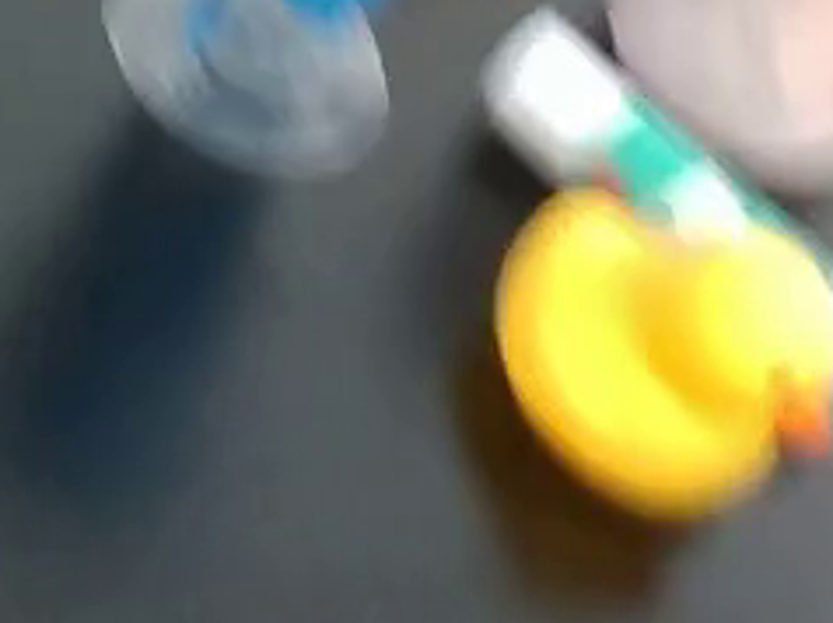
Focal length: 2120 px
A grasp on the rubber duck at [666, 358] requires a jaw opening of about 5.2 cm.
